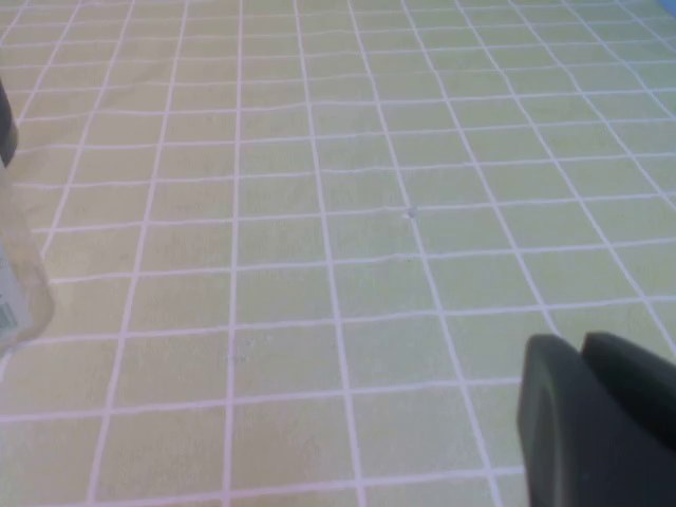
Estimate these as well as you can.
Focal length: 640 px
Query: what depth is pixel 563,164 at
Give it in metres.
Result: The depth is 0.403 metres.
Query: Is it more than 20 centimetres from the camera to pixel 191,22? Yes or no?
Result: yes
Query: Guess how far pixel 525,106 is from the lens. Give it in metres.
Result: Maybe 0.455 metres.
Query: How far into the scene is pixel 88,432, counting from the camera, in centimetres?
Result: 26.4 centimetres or so.
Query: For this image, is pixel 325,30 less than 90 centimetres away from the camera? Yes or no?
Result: yes
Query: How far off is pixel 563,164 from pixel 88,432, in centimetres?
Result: roughly 31.0 centimetres
